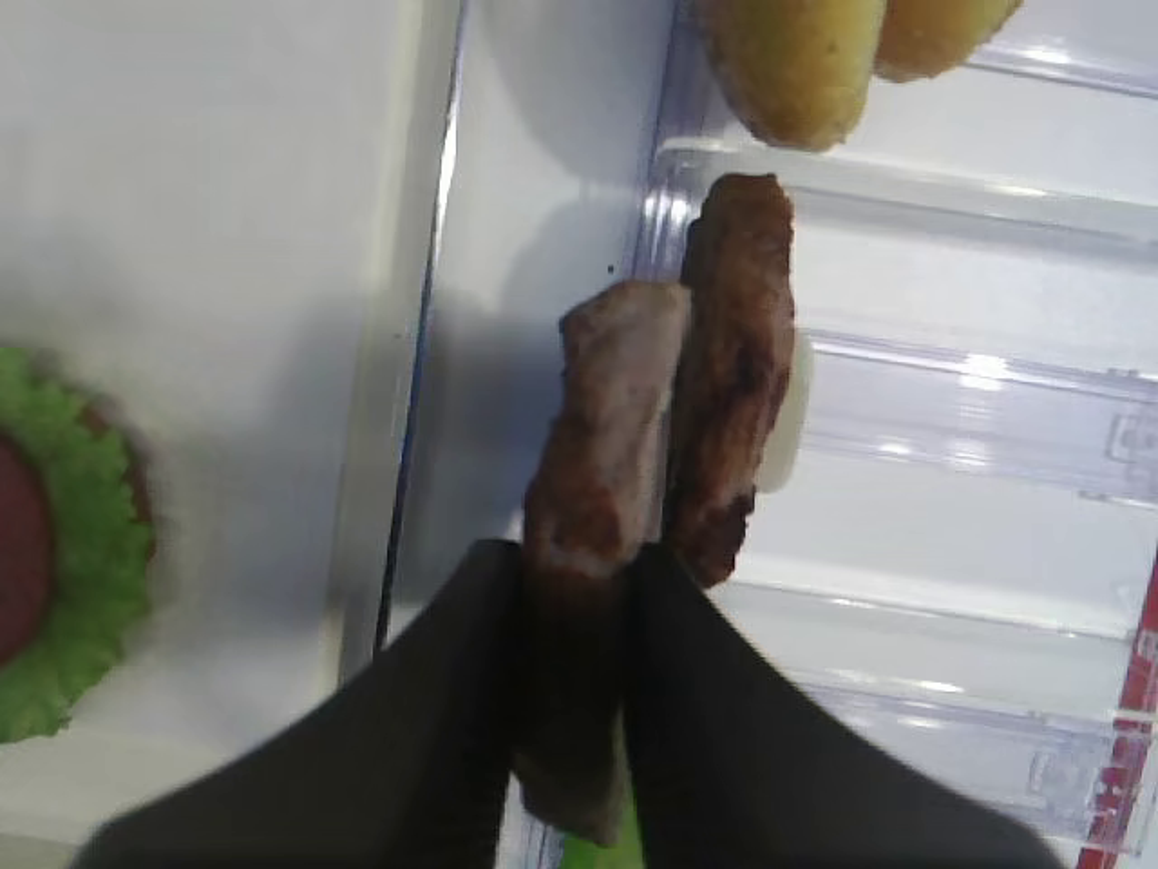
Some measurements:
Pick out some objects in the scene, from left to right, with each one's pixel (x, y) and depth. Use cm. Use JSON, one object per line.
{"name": "dark red round food", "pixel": [26, 524], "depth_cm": 22.9}
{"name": "green lettuce", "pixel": [104, 549], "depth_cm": 23.7}
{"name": "white tray", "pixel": [216, 214], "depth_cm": 24.2}
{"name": "yellow bread roll", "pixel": [797, 73], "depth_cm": 15.7}
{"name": "yellow bread roll", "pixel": [920, 38], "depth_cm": 17.1}
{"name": "clear plastic container", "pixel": [954, 562], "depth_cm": 26.1}

